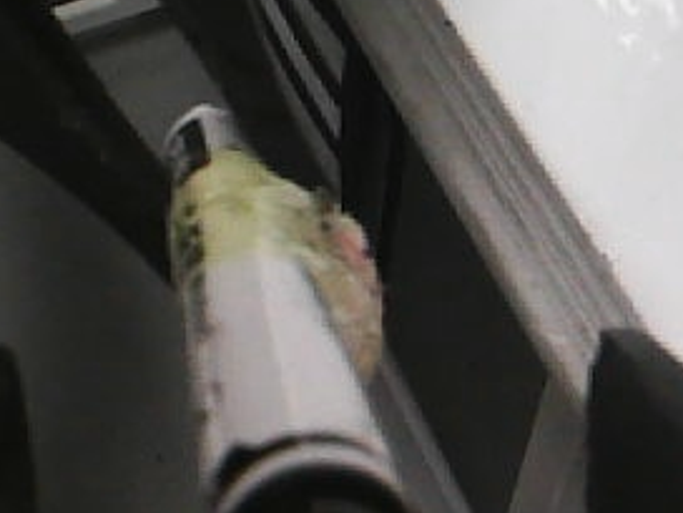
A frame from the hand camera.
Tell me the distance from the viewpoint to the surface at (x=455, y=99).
It's 25.5 cm away.
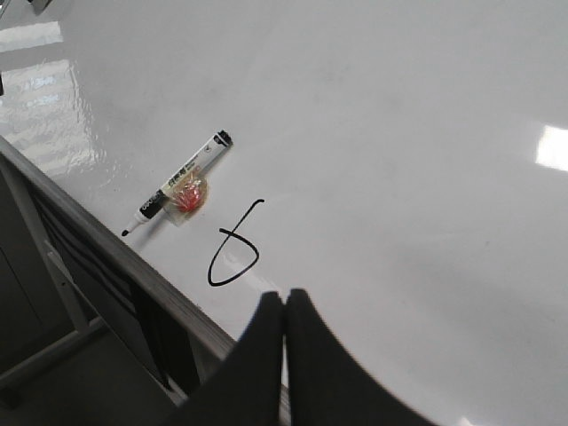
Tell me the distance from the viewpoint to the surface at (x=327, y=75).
It's 38.0 cm away.
